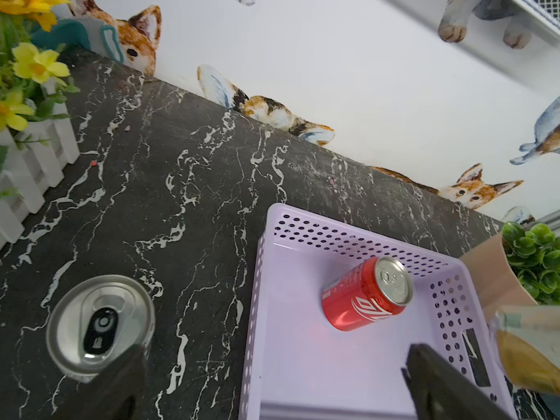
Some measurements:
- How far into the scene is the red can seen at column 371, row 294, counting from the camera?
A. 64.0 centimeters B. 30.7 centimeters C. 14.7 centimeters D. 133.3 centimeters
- B
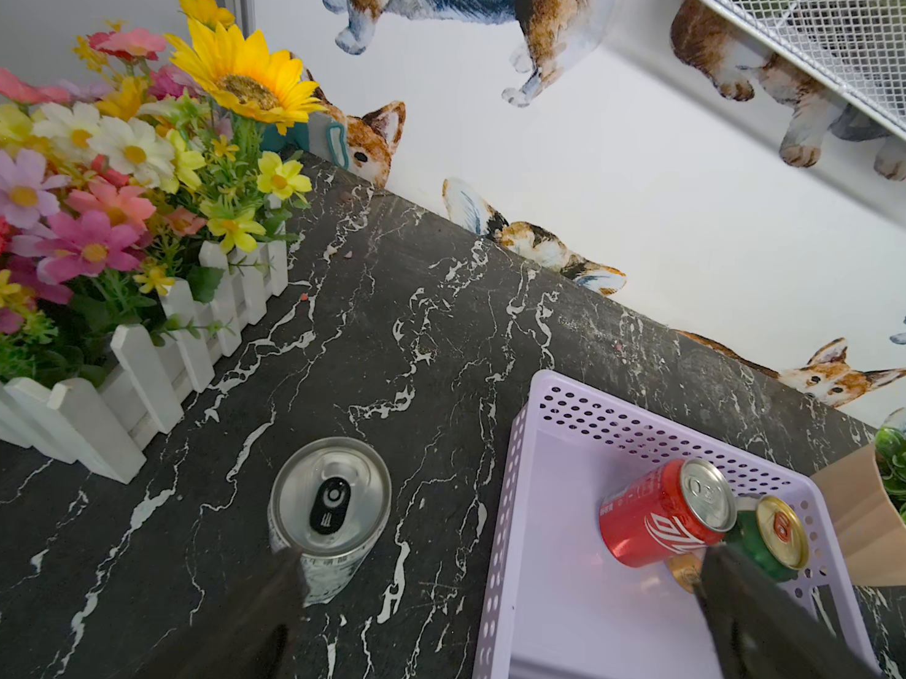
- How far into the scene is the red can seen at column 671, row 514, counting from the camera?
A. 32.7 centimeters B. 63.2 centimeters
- A
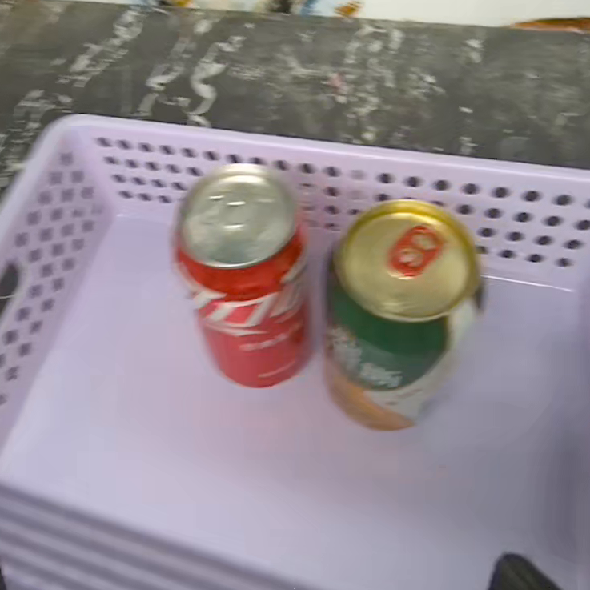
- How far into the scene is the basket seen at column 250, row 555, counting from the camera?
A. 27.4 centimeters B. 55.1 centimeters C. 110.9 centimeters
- A
